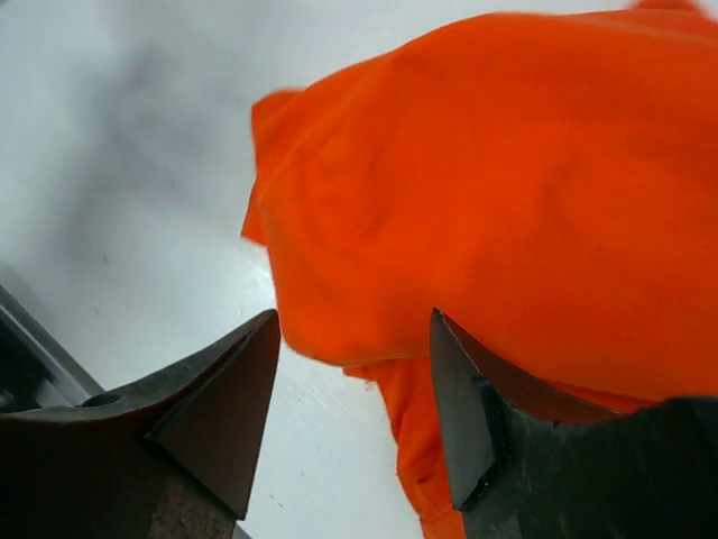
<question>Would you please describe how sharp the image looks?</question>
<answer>Somewhat soft and blurry.</answer>
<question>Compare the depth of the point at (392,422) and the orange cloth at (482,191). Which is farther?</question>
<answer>It would be the point at (392,422).</answer>
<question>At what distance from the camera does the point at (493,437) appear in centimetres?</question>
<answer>7.2 centimeters from the camera.</answer>
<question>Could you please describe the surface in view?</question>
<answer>It is a plain, smooth, pale white or grey surface.</answer>
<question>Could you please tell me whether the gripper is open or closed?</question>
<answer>The gripper is open, with a gap between its two fingers.</answer>
